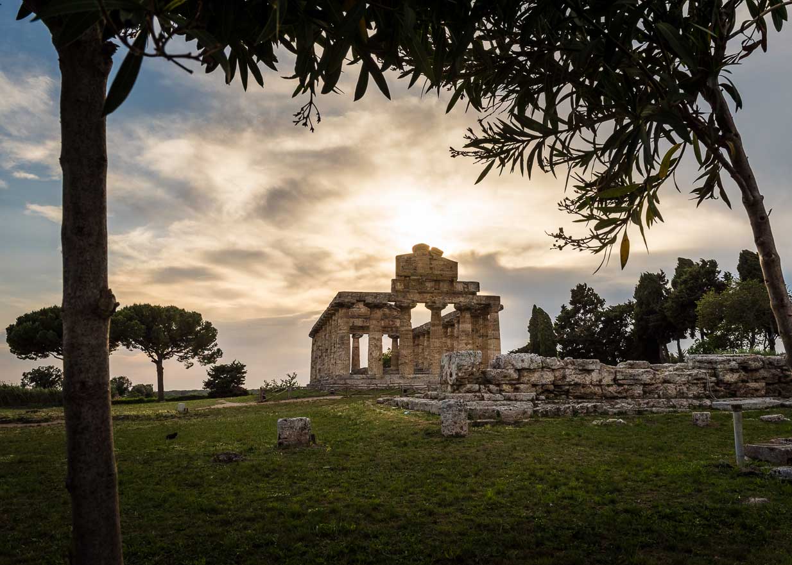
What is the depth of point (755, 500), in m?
6.445
